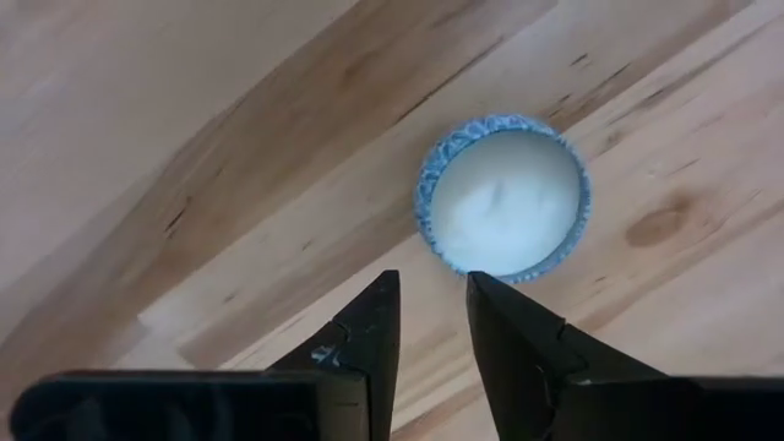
How far to go forward till I'm level with the blue patterned bowl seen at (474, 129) (m)?

roughly 0.043 metres

Tell me which way, left or right, the TCP should go for the blue patterned bowl.

right

